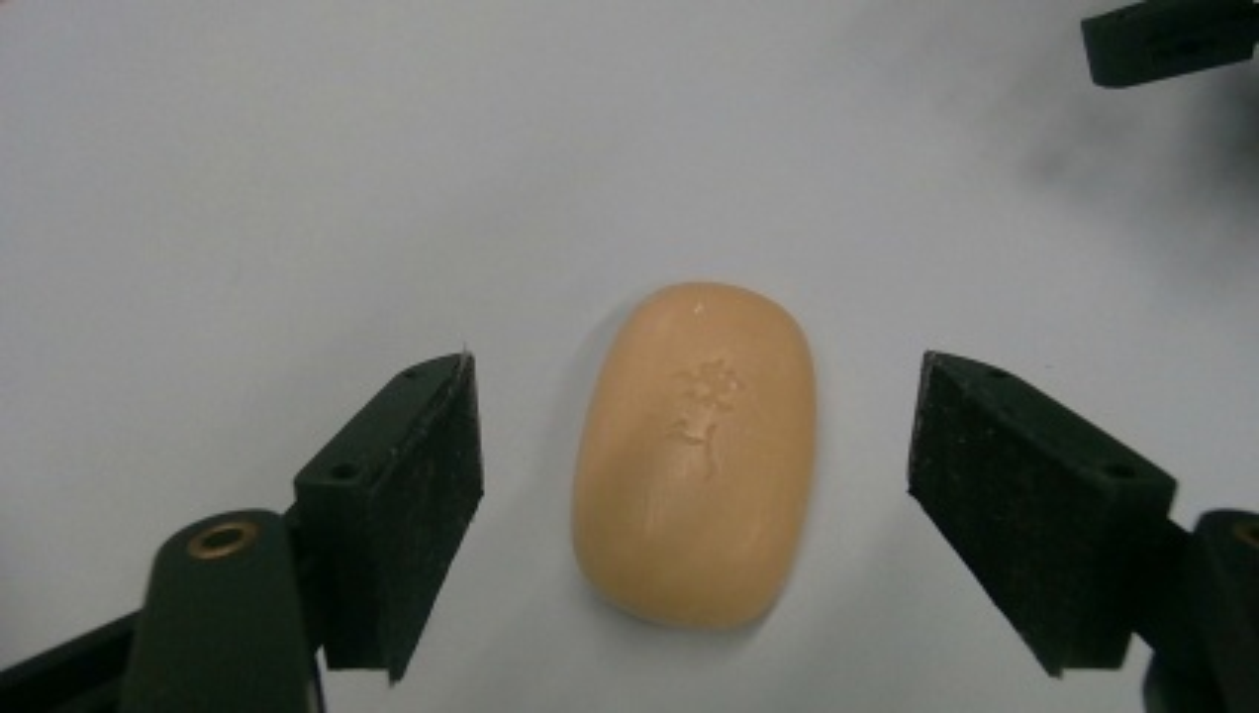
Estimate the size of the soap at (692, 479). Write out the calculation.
Actual size ≈ 8.7 cm
Edge pixels: (666, 623), (727, 287)
Size in the image = sqrt((727 - 666)^2 + (623 - 287)^2) = 341 px
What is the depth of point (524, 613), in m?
0.158
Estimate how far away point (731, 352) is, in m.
0.164
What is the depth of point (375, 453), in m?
0.072
